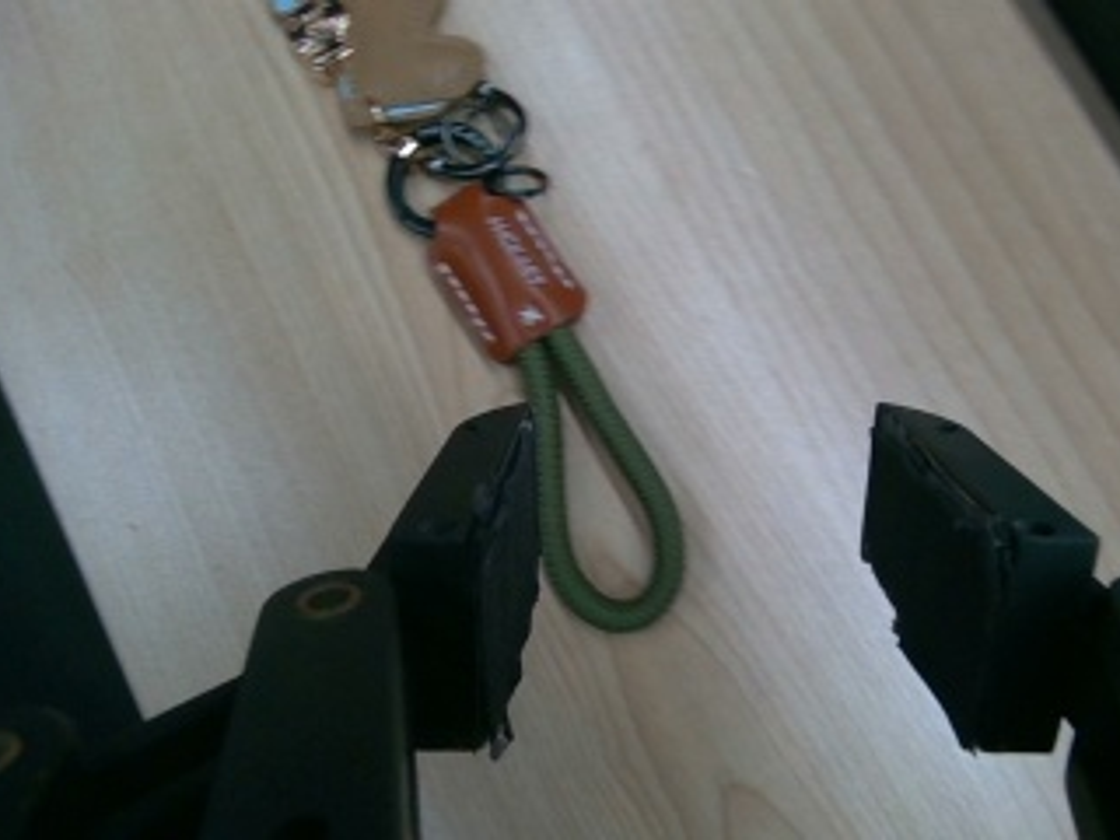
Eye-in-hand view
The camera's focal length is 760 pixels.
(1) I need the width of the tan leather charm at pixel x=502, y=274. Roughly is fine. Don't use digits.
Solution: twenty-four millimetres
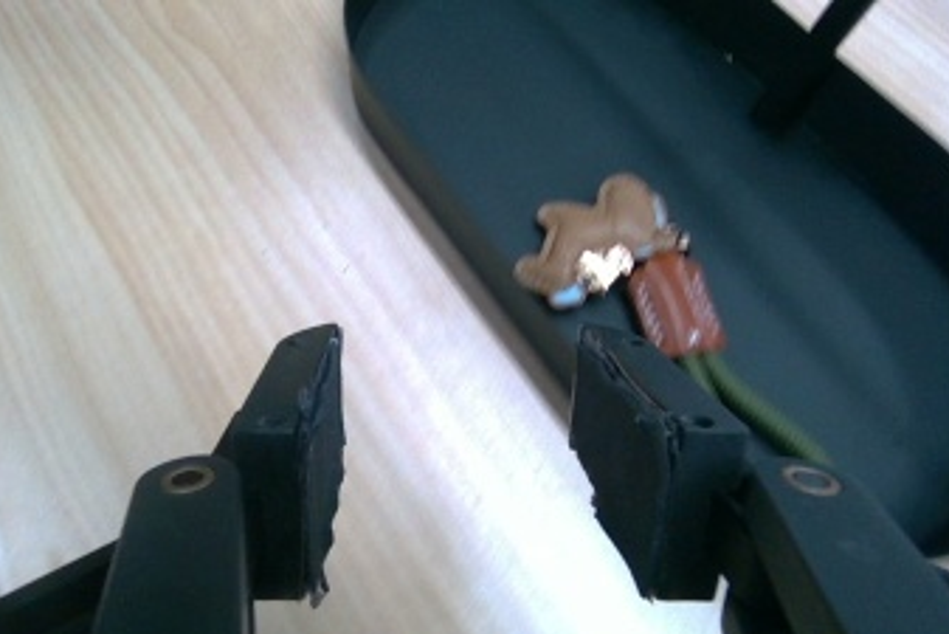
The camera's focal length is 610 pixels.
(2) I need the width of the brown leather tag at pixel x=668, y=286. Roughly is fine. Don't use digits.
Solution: twenty-five millimetres
